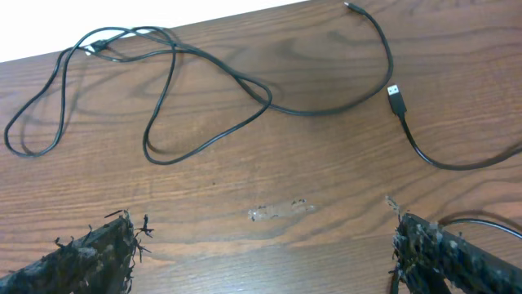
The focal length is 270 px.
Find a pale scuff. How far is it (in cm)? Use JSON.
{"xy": [277, 211], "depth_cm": 32.8}
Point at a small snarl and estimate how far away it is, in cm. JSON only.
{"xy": [102, 47], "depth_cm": 42.2}
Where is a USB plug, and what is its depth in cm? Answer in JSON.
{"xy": [397, 98], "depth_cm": 34.0}
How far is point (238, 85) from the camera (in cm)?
38.1
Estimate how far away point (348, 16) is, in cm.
39.0
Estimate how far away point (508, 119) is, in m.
0.33
